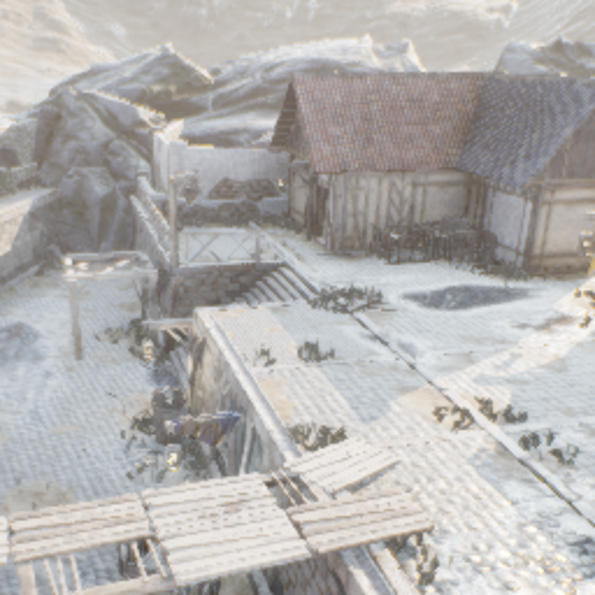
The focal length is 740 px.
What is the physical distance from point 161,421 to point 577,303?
42.6 ft

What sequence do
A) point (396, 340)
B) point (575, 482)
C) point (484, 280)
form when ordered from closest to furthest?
point (575, 482) → point (396, 340) → point (484, 280)

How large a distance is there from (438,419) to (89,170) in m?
28.1

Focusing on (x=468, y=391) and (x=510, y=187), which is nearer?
(x=468, y=391)

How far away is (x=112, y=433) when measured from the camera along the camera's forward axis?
21.0 meters

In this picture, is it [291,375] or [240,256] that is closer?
[291,375]

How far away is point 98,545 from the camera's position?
1045cm

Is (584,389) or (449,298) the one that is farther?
(449,298)

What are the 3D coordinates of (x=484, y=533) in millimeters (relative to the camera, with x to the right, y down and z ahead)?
(2952, 3794, 11645)

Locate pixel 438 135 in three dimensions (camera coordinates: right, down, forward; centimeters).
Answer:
(506, -573, 2896)

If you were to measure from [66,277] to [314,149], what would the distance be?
32.1 feet

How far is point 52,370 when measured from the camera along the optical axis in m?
25.2

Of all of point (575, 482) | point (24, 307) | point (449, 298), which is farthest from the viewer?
point (24, 307)

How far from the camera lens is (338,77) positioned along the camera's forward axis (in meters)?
29.1

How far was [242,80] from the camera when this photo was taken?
4800 centimetres

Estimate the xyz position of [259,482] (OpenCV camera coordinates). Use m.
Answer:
(-0.68, 3.19, 12.34)

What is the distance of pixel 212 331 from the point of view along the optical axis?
64.9ft

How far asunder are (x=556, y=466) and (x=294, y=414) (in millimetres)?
5160

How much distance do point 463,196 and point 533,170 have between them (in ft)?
15.3

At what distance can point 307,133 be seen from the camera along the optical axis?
27.5 meters

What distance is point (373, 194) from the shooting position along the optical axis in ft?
91.6

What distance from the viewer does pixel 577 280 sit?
84.4 ft

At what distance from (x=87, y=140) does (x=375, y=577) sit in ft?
109
